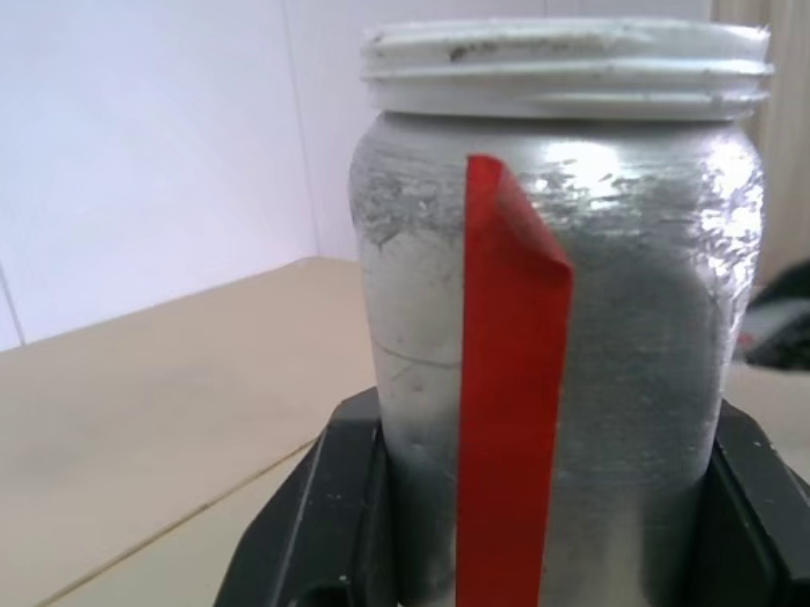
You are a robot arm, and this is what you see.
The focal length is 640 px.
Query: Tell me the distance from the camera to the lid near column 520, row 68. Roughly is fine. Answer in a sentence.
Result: It's roughly 6 centimetres from the lens.
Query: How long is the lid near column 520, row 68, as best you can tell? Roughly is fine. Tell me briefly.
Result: Estimated 4 centimetres.
